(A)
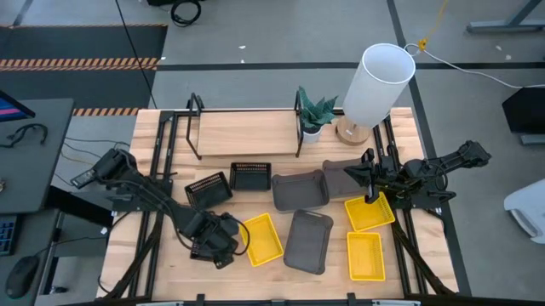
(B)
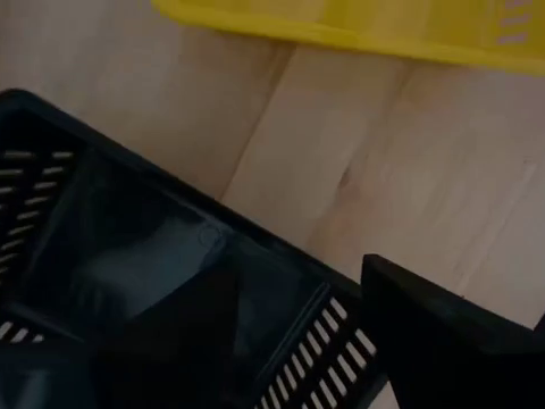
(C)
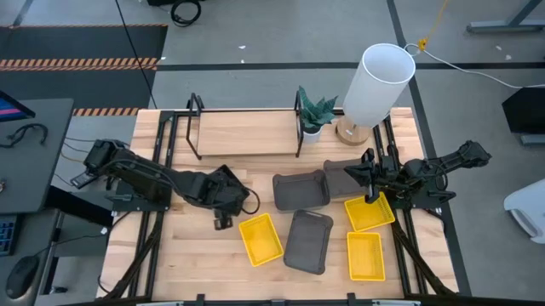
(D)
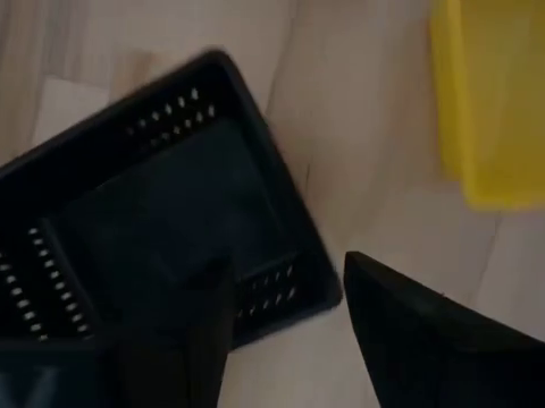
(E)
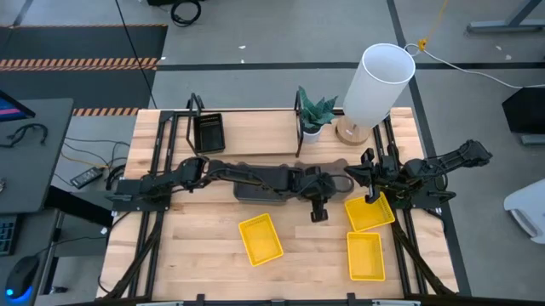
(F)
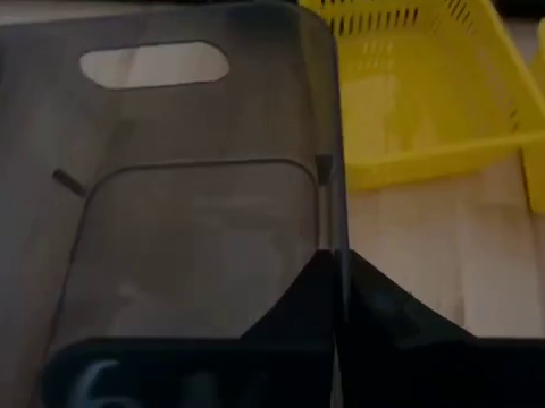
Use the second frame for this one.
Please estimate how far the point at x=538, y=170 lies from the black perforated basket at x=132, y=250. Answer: 8.3 in
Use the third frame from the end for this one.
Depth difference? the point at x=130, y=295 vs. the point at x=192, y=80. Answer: 2.5 in
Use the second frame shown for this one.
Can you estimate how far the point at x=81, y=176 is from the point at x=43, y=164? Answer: 0.9 in
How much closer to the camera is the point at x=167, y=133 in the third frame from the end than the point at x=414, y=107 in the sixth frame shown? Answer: 2.1 in
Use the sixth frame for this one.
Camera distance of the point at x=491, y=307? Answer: 7.4 in
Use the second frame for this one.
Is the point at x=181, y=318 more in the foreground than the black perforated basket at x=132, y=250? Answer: yes
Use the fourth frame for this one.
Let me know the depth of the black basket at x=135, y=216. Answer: 8.5 in
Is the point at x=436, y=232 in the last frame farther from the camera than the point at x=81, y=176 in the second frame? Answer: yes
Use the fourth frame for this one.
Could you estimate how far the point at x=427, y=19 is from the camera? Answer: 7.7 in
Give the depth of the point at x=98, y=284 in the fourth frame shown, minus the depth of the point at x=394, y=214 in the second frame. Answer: 1.4 in
